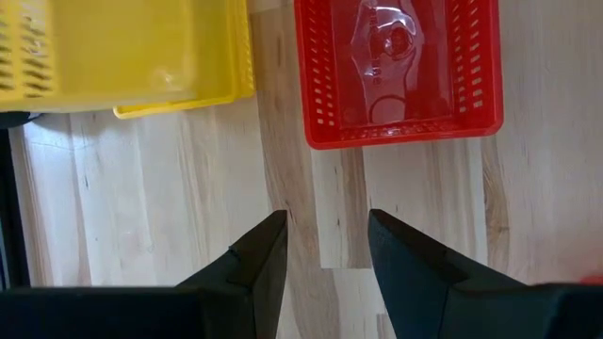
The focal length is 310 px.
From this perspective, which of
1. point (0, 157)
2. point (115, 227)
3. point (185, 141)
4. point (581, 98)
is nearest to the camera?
point (581, 98)

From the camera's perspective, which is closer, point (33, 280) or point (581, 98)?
point (581, 98)

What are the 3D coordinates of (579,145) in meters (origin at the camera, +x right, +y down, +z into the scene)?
(0.196, -0.019, 0.215)

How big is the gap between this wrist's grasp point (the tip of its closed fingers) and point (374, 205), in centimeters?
15.4

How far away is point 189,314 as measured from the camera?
0.036 metres

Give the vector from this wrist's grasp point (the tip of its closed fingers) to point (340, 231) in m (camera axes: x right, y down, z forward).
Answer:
(0.022, 0.032, 0.154)

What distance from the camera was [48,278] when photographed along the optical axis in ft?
1.178

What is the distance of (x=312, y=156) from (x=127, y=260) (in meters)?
0.234

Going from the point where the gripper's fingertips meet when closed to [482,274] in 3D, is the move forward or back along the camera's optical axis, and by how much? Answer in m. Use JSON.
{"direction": "back", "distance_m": 0.048}

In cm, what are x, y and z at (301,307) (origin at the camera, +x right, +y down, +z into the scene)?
(-0.2, 12.4, 27.8)

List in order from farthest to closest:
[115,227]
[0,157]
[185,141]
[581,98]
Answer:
[0,157] > [115,227] > [185,141] > [581,98]

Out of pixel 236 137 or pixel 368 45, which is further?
pixel 236 137

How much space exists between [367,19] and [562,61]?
0.143 m

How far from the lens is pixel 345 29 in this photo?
0.249m

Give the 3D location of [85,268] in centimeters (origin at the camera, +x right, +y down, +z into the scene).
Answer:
(-24.9, 11.0, 34.3)

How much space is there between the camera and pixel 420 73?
0.236 meters

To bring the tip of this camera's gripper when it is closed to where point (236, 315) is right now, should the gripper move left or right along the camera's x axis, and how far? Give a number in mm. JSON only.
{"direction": "left", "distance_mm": 21}

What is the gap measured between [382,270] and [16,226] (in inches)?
18.23

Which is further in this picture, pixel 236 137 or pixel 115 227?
pixel 115 227

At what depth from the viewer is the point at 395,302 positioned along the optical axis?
0.273 feet

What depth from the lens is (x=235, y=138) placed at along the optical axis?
28.4 centimetres

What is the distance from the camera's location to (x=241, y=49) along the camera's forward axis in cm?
25.1

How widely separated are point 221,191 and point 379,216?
218 mm

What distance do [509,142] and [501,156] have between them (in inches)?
0.45

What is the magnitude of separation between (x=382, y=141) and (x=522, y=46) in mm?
135

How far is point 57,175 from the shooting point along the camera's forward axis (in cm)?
34.6

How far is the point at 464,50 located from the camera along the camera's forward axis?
0.687 feet
